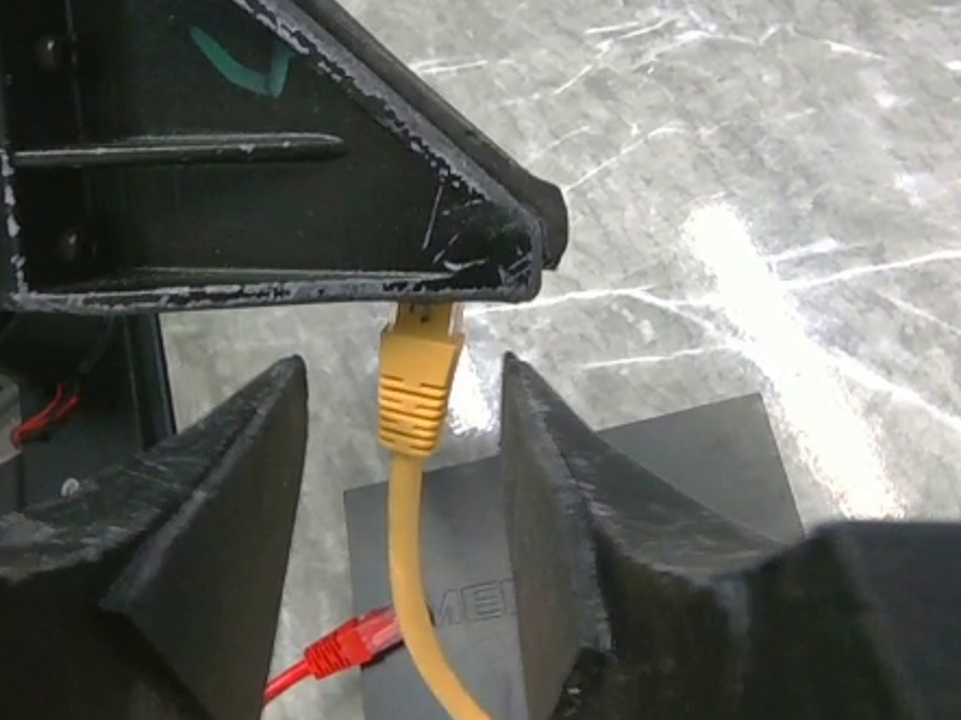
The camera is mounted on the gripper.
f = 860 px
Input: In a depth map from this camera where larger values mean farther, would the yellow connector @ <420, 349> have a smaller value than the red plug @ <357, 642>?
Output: yes
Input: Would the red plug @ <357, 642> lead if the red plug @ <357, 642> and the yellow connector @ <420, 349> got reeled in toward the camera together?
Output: no
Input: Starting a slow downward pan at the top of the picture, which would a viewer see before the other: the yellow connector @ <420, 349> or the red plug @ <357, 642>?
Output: the yellow connector
